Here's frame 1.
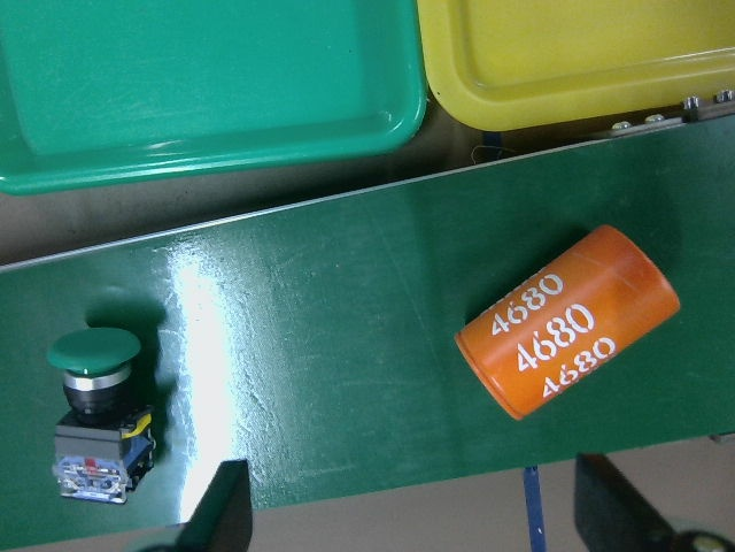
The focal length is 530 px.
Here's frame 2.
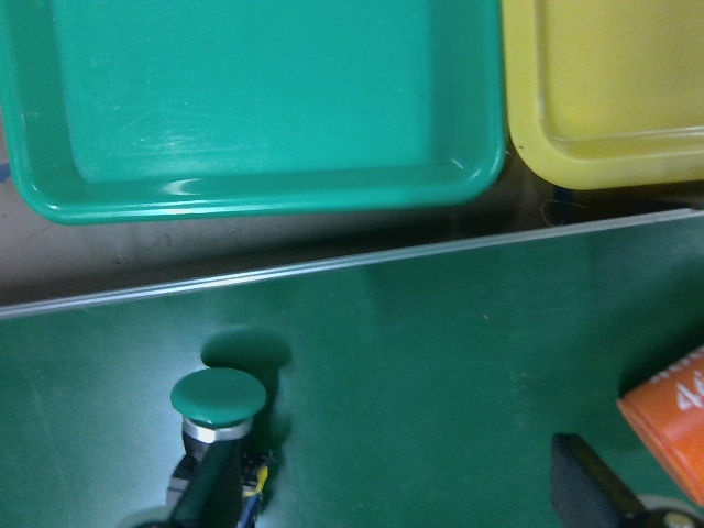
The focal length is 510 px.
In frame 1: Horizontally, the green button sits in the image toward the left.
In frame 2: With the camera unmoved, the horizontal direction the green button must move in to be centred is right.
